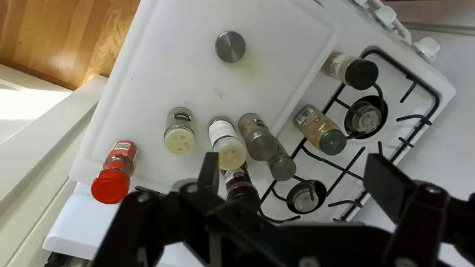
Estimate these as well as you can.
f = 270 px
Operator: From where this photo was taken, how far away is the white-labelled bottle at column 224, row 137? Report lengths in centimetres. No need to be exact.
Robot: 39 cm
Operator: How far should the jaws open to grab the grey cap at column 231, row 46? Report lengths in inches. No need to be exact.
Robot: 2 in
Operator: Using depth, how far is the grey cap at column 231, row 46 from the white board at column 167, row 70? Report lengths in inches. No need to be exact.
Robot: 4 in
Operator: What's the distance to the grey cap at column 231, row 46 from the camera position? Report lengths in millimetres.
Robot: 400 mm
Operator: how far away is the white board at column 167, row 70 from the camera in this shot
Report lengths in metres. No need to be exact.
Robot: 0.41 m
